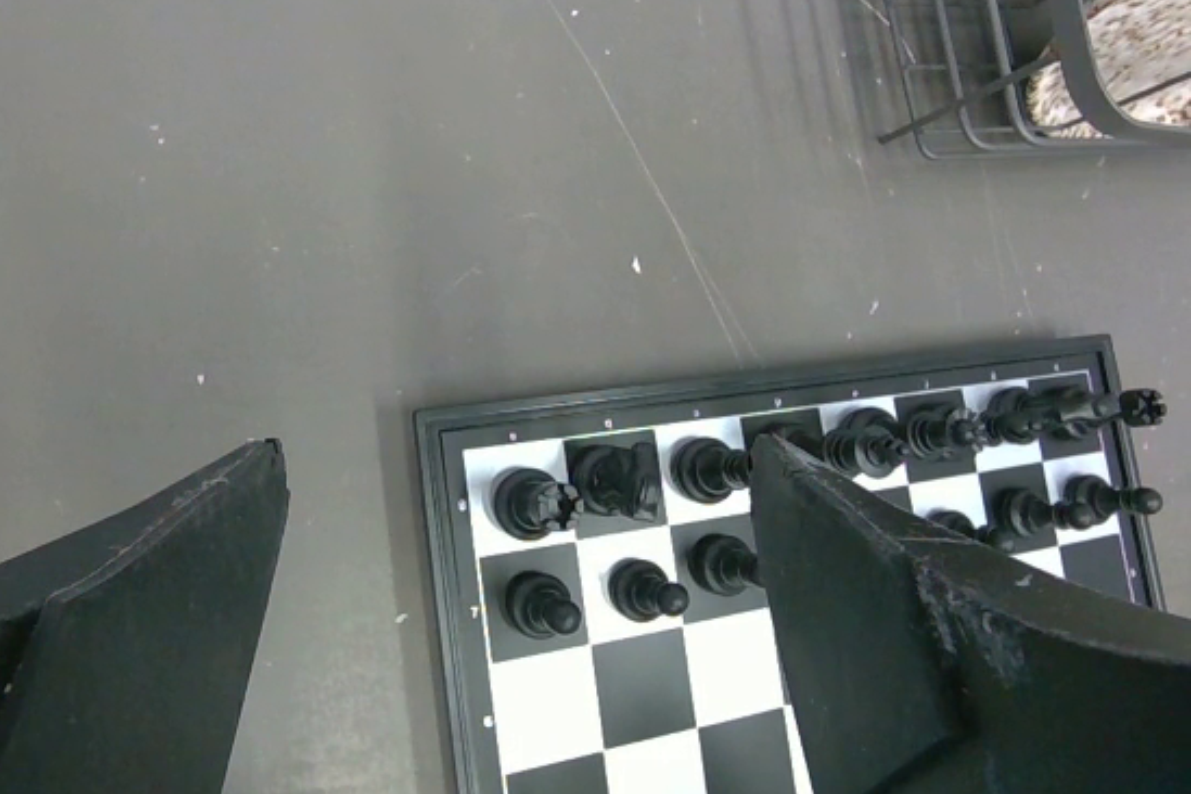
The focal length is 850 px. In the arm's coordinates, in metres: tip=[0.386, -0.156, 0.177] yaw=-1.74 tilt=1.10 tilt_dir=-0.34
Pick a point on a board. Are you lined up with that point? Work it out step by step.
Board: pixel (630, 747)
Where the gripper would land if it went straight down: (384, 493)
Gap right in the picture ≈ 0.084 m
Gap up in the picture ≈ -0.086 m
Picture right, in the arm's axes = (cos(yaw), sin(yaw)) = (cos(-1.74), sin(-1.74)) = (-0.168, -0.986)
Picture up, in the arm's axes = (-sin(yaw), cos(yaw)) = (0.986, -0.168)
Move = gap right × picture right + gap up × picture up = 0.084 × (-0.168, -0.986) + (-0.086) × (0.986, -0.168) = (-0.099, -0.068) m
Goal = tip + move = (0.386, -0.156) + (-0.099, -0.068) = (0.287, -0.224) m
Distance to move = √((-0.099)² + (-0.068)²) = 0.120 m
Lined up (within 0.02 m)? 0.120 ≥ 0.02, so no
